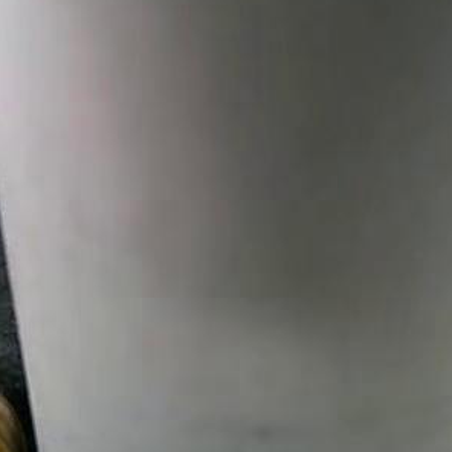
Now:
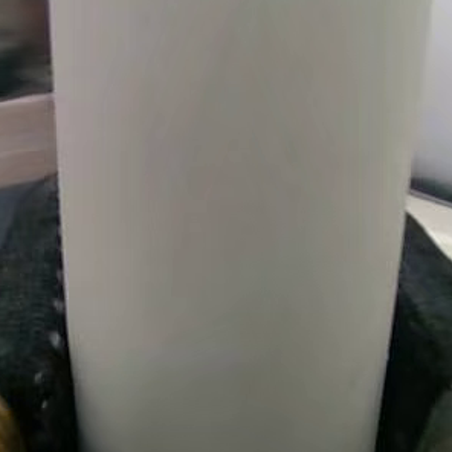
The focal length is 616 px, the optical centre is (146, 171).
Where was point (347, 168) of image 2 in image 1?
out of view
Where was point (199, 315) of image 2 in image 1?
out of view
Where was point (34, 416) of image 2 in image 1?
on the gripper
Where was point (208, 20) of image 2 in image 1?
out of view
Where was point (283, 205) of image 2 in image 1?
out of view
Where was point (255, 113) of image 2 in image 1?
out of view
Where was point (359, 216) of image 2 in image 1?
out of view
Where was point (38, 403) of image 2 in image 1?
on the gripper
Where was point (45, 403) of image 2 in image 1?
on the gripper
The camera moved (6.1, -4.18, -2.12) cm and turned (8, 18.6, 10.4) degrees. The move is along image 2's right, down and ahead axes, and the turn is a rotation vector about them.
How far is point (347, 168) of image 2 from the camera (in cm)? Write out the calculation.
In image 1: out of view, so can't triangulate
Estimated depth ≈ 5.4 cm
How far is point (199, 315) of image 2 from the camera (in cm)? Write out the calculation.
In image 1: out of view, so can't triangulate
Estimated depth ≈ 5.4 cm
